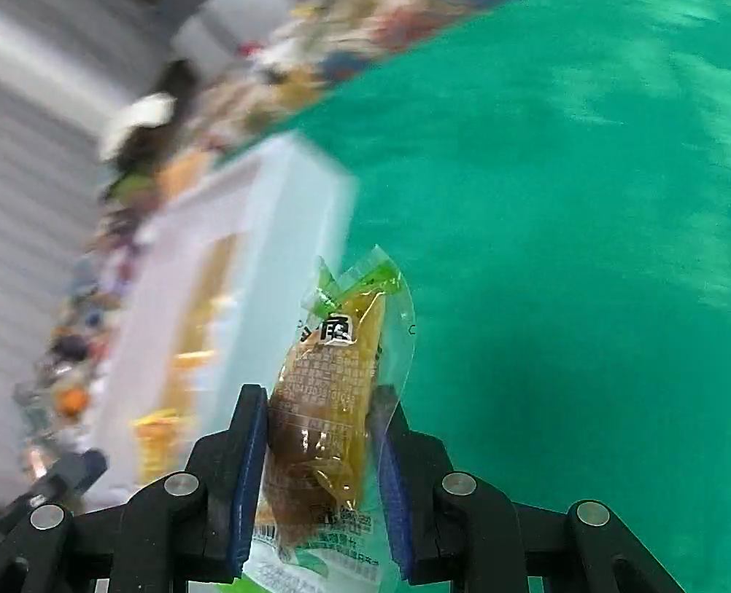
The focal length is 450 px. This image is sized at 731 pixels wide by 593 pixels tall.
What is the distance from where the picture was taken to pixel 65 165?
246.0 cm

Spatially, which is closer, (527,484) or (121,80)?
(527,484)

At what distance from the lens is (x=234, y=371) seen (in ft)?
1.253

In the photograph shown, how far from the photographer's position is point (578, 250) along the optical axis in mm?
286

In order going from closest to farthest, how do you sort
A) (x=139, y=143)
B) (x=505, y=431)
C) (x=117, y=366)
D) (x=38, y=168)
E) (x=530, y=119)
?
(x=505, y=431) → (x=530, y=119) → (x=117, y=366) → (x=139, y=143) → (x=38, y=168)

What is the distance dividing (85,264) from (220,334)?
131.4 centimetres

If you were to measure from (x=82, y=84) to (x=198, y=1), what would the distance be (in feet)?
2.193

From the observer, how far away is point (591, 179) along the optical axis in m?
0.296

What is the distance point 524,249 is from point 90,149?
3199 millimetres

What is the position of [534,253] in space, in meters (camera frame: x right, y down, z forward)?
(0.123, -0.030, 0.310)

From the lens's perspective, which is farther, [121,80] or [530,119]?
[121,80]

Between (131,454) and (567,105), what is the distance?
0.687m

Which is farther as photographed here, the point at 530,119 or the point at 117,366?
the point at 117,366

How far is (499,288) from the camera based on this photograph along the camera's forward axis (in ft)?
1.048

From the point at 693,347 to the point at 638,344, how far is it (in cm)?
3.6

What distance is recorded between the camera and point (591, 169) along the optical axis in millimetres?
298

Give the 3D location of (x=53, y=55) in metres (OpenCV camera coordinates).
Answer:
(-1.248, -0.993, 1.312)

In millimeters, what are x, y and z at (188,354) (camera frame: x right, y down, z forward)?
(-252, 85, 606)

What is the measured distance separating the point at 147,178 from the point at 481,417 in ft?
5.423

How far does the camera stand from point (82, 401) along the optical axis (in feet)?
3.313

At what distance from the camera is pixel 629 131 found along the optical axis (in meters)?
0.284

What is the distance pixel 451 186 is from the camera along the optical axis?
39.2cm

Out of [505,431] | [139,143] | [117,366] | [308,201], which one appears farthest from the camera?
[139,143]
